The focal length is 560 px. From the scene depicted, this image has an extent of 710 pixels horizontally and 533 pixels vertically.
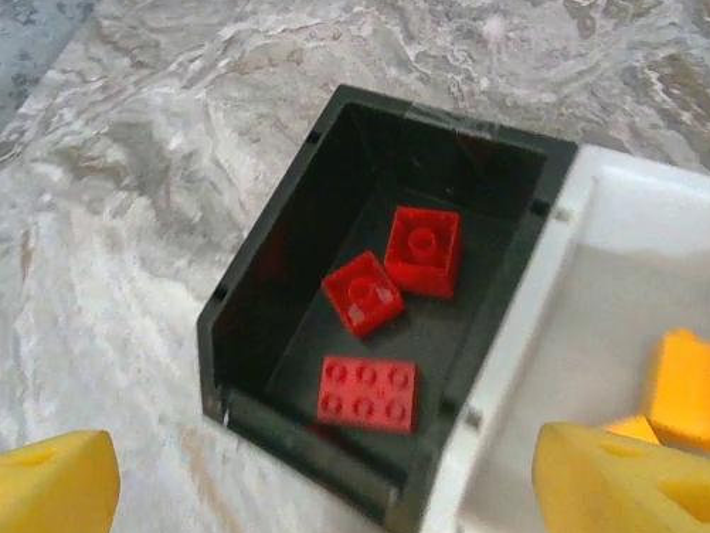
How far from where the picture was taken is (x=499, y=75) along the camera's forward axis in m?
0.353

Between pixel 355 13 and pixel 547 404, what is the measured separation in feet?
0.991

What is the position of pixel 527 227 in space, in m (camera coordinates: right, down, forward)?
(0.070, -0.016, 0.228)

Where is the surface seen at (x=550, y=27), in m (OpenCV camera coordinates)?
(0.126, -0.154, 0.358)

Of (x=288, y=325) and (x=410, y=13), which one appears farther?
(x=410, y=13)

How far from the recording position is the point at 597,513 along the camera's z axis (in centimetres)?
7.8

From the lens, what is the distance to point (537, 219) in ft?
0.749

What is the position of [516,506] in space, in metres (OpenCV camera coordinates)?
(0.073, 0.109, 0.260)

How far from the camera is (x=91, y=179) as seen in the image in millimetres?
409

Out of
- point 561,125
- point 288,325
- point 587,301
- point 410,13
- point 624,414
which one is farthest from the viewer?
point 410,13

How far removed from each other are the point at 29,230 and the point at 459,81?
334mm

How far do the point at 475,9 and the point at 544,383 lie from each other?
0.839 feet

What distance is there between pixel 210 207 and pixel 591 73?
25.6cm

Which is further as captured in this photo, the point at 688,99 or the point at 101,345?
the point at 101,345

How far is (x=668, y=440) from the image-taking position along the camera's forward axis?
23.8 centimetres

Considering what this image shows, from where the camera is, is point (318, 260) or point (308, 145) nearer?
point (308, 145)

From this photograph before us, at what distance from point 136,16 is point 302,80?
19.6 cm

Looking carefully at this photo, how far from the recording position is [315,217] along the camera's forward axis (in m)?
0.289

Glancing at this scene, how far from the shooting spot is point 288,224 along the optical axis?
0.885 feet

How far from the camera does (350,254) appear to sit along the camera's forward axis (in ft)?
1.069

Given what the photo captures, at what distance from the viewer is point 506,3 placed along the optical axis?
0.374 metres

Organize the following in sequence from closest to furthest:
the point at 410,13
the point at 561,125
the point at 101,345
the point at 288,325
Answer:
the point at 288,325
the point at 561,125
the point at 101,345
the point at 410,13

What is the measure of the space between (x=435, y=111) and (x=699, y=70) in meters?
0.175
